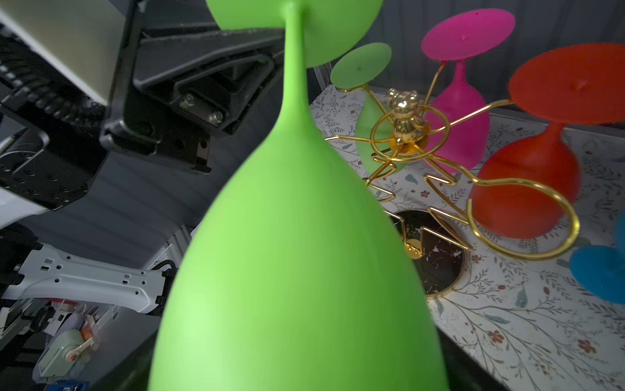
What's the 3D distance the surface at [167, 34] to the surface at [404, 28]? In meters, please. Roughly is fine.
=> Roughly 0.63 metres in a straight line.
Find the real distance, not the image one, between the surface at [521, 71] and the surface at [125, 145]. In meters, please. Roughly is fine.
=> It's about 0.28 metres.
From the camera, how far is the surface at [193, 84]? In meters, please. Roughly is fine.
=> Roughly 0.12 metres from the viewpoint.
